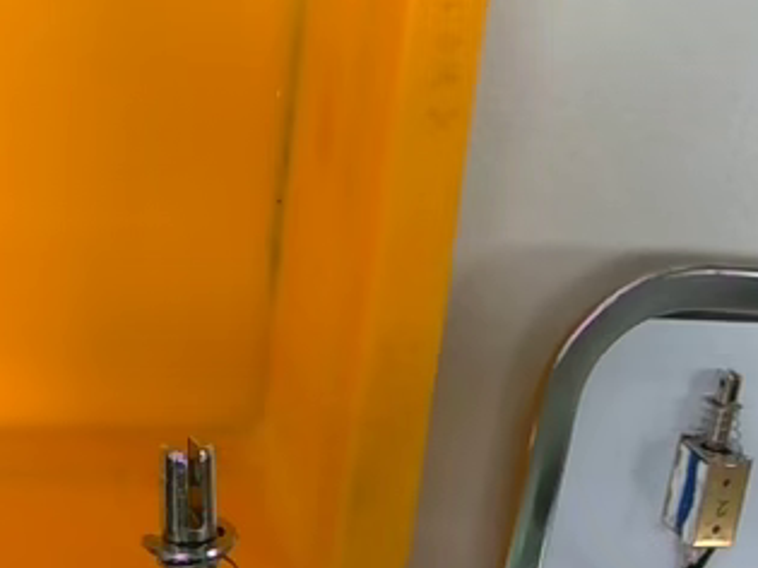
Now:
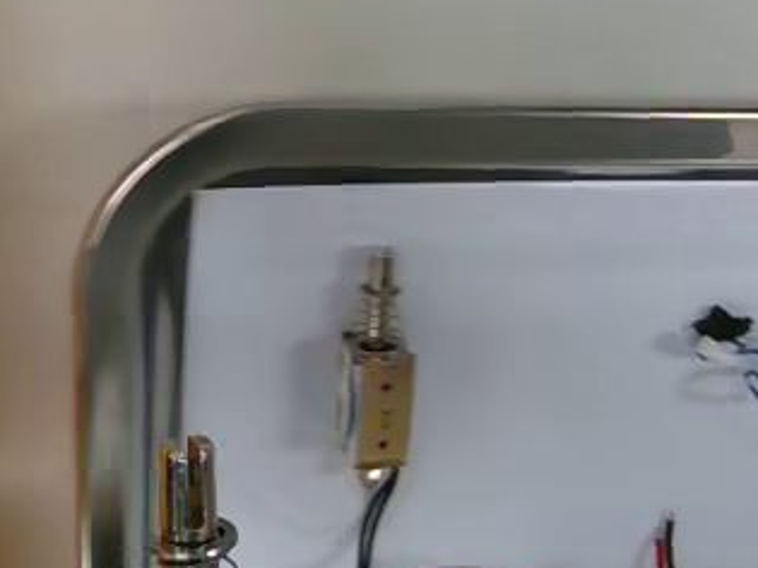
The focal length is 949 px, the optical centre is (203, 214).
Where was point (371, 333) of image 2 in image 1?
[713, 438]
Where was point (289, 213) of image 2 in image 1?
[662, 339]
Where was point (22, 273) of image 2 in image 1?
[451, 370]
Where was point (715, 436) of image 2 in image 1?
out of view
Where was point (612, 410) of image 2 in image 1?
out of view
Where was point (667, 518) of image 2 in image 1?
out of view
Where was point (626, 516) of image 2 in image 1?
out of view
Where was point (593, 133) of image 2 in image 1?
out of view
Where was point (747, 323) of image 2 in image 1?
out of view
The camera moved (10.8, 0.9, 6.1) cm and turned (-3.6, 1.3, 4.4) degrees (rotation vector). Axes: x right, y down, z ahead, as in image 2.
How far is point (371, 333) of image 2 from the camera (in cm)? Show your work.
In image 1: (713, 438)
Lens distortion: small
Without the rotation = (713, 438) rotated by (3.6, -1.3, -4.4) degrees = (693, 336)
Disparity in x = 693 - 371 = 322 px
Pixels from centre = 693 - 203 = 490 px
Depth = (focal length · move right - pixels from centre · move ahead) / disparity = (949 · 10.8 - 490 · 6.1) / 322 = (10249.2 - 2989) / 322 = 7260.2 / 322 = 22.5 cm
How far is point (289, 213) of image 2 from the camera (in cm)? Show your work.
In image 1: (662, 339)
Lens distortion: small
Without the rotation = (662, 339) rotated by (3.6, -1.3, -4.4) degrees = (639, 244)
Disparity in x = 639 - 289 = 350 px
Pixels from centre = 639 - 203 = 436 px
Depth = (focal length · move right - pixels from centre · move ahead) / disparity = (949 · 10.8 - 436 · 6.1) / 350 = (10249.2 - 2659.6) / 350 = 7589.6 / 350 = 21.7 cm
